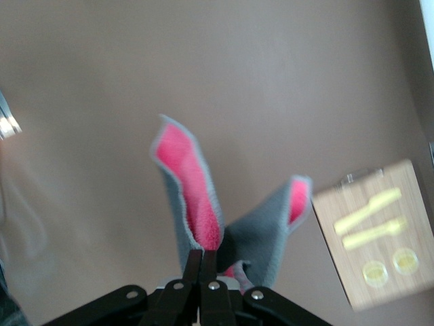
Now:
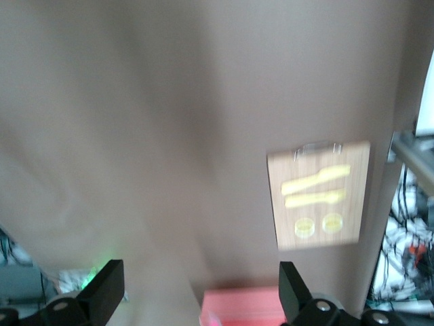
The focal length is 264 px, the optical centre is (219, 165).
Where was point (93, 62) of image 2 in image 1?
[136, 139]
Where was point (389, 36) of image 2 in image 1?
[387, 60]
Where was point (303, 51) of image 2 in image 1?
[316, 89]
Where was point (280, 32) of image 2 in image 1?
[292, 78]
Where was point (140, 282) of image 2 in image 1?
out of view
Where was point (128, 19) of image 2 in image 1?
[164, 97]
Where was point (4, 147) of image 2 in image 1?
[54, 240]
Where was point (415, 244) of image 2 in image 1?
out of view
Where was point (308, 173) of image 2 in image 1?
[357, 205]
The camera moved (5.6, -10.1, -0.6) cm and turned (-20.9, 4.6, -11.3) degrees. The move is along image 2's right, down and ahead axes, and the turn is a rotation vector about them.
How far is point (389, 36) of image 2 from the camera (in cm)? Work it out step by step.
Same point in image 1: (387, 60)
Lens distortion: small
Corrected for the turn = (387, 60) rotated by (20.9, -4.6, 11.3) degrees = (421, -22)
Shift in y = -22 - 36 = -58 px
Pixels from centre = -22 - 165 = -187 px
Depth = (focal length · move down - pixels from centre · move ahead) / shift = (264 · (-10.1) - (-187) · (-0.6)) / (-58) = (-2666.4 - 112.2) / (-58) = -2778.6 / (-58) = 47.9 cm
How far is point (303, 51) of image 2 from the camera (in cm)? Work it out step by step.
Same point in image 1: (316, 89)
Lens distortion: small
Corrected for the turn = (316, 89) rotated by (20.9, -4.6, 11.3) degrees = (333, -4)
Shift in y = -4 - 51 = -55 px
Pixels from centre = -4 - 165 = -169 px
Depth = (focal length · move down - pixels from centre · move ahead) / shift = (264 · (-10.1) - (-169) · (-0.6)) / (-55) = (-2666.4 - 101.4) / (-55) = -2767.8 / (-55) = 50.3 cm
